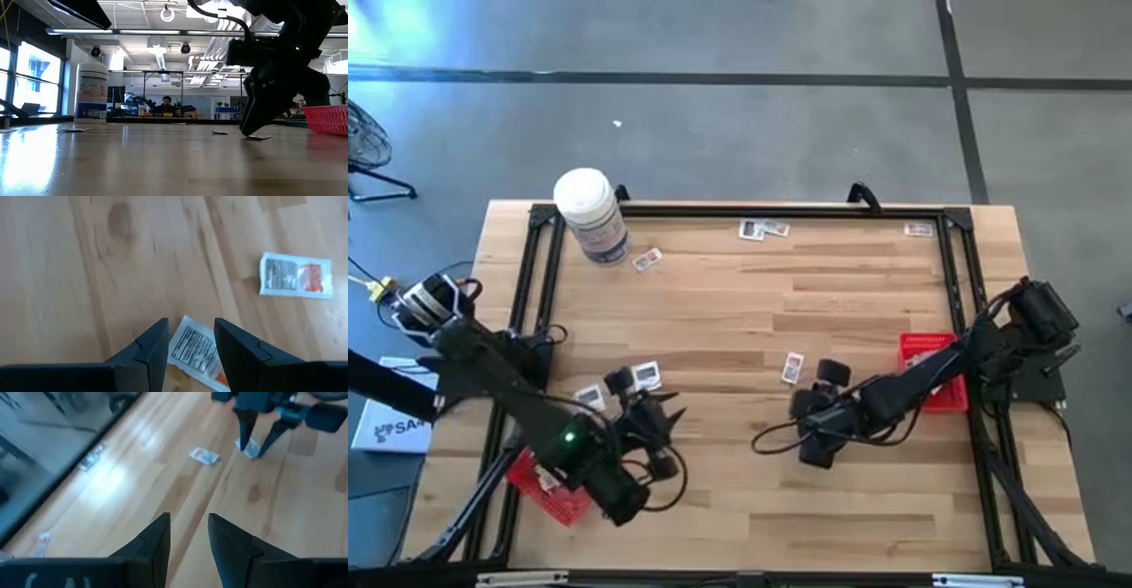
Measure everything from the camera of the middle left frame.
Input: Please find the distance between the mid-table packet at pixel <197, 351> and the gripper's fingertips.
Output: 2.5 cm.
